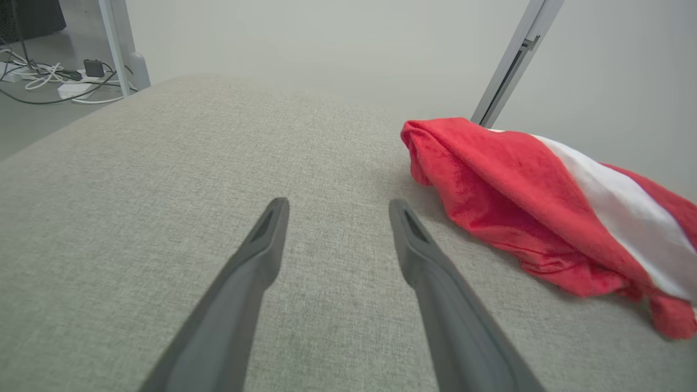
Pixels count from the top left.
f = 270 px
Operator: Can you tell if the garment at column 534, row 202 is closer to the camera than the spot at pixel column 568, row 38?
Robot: yes
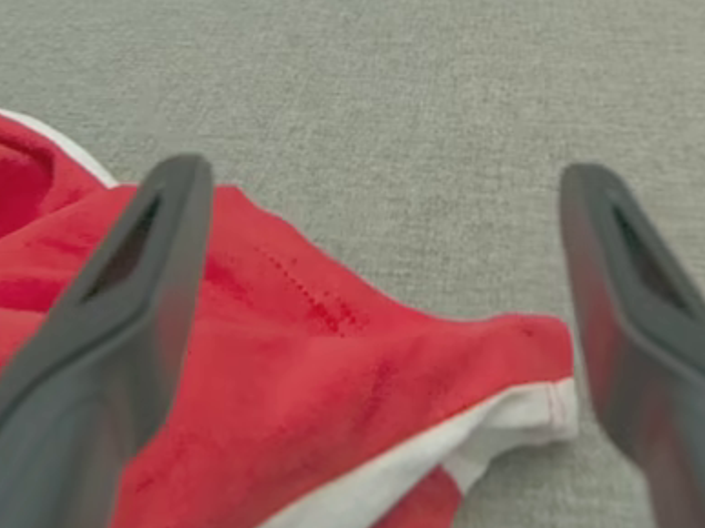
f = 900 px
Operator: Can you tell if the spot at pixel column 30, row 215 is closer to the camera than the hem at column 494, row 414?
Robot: no
